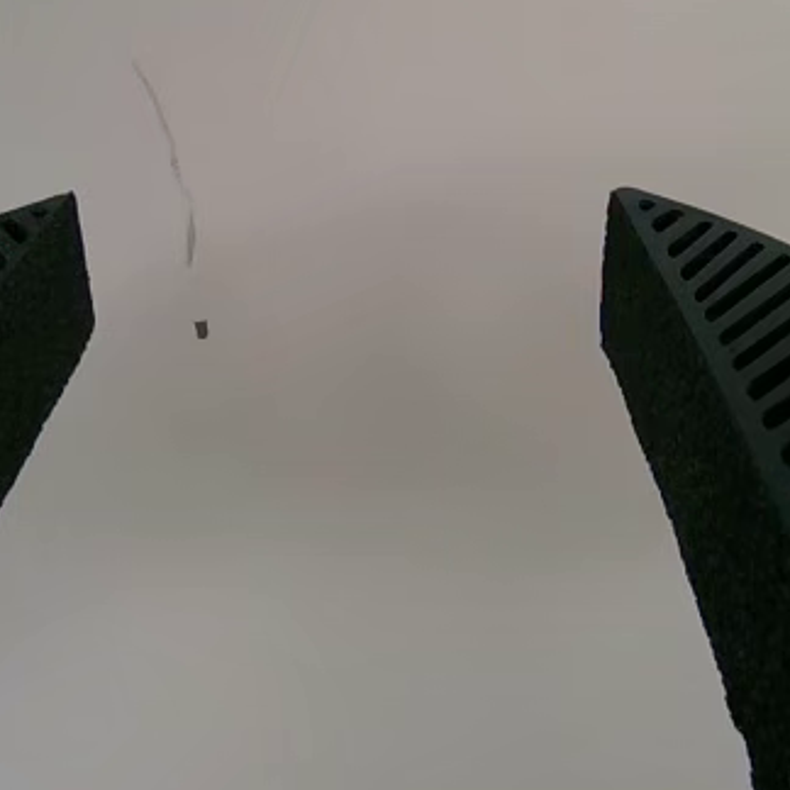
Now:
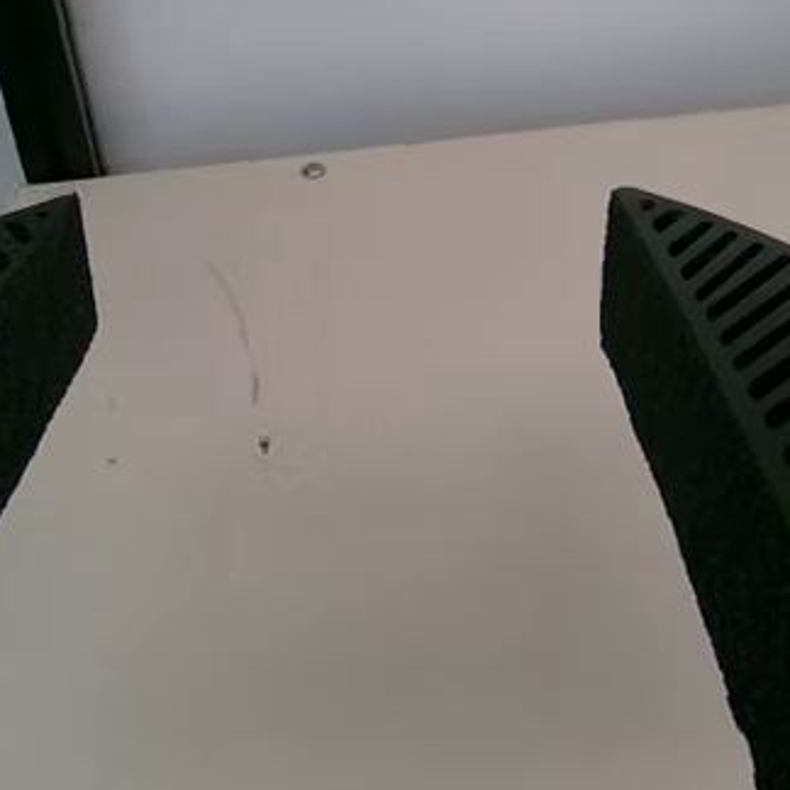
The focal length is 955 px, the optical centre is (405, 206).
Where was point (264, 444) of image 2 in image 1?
[201, 327]
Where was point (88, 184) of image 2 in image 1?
out of view
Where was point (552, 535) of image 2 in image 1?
[588, 460]
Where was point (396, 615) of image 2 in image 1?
[378, 578]
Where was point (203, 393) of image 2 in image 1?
[121, 249]
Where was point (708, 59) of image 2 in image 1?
out of view
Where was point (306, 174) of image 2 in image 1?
out of view
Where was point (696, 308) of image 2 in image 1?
on the gripper
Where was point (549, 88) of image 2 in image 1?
out of view
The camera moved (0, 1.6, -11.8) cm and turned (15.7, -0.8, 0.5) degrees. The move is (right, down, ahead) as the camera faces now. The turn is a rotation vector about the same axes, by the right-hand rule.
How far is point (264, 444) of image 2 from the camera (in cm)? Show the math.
Match in image 1: (201, 327)
Lens distortion: small
Without the rotation = (201, 327) rotated by (-15.7, 0.8, -0.5) degrees = (202, 611)
Parallax in y = 611 − 444 = 167 px
Pixels from centre = 611 − 206 = 405 px
Depth = (focal length × move down − pixels from centre × move ahead) / parallax = (955 × 1.6 − 405 × (-11.8)) / 167 = (1528 − (-4779)) / 167 = 6307 / 167 = 37.8 cm
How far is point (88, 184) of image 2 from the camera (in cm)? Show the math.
Match in image 1: out of view, so can't triangulate
Depth by eye ≈ 54.3 cm
